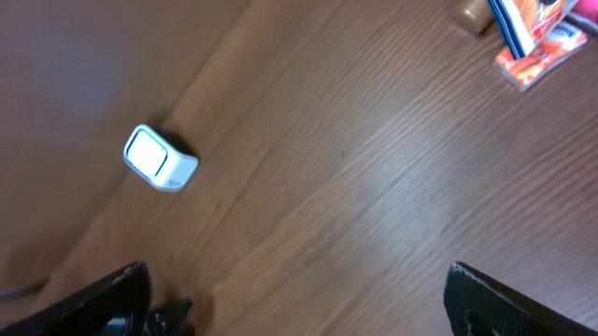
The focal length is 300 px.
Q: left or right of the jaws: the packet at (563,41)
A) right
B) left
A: A) right
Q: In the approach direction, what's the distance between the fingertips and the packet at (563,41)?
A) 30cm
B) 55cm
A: A) 30cm
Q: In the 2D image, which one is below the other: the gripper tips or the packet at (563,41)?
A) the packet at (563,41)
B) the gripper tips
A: B) the gripper tips
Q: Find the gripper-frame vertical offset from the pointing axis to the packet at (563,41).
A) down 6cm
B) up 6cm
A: B) up 6cm
